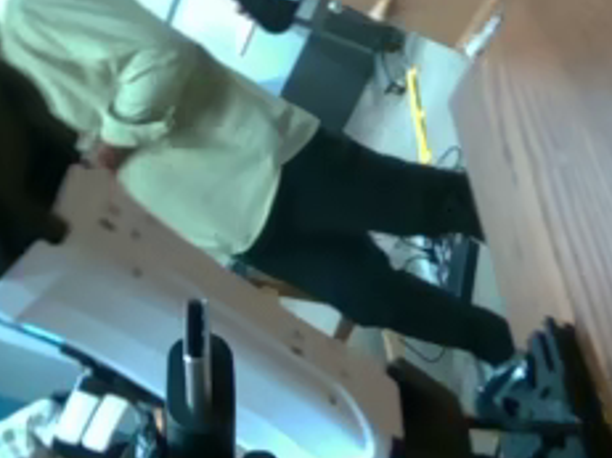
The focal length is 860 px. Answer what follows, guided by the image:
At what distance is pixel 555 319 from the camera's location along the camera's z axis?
1.960 feet

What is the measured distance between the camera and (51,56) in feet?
4.107

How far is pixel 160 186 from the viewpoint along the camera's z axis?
1389 mm

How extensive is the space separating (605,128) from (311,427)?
1.150ft

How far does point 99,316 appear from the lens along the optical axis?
0.344 m

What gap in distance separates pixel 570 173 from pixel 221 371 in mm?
588

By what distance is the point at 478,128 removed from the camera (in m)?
0.816

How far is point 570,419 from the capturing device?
1.690 feet

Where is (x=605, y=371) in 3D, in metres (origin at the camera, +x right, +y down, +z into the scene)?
(0.176, 0.084, 0.535)

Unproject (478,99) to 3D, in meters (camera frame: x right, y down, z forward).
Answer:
(0.163, -0.126, 0.840)

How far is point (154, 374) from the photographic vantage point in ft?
1.207

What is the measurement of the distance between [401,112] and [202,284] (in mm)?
3094

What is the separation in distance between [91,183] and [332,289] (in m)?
1.228

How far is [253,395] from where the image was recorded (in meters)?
0.382

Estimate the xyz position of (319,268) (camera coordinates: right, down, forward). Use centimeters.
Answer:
(2.0, 6.8, 153.4)

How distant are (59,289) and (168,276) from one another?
4.4cm

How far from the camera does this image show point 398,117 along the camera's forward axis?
11.222 ft
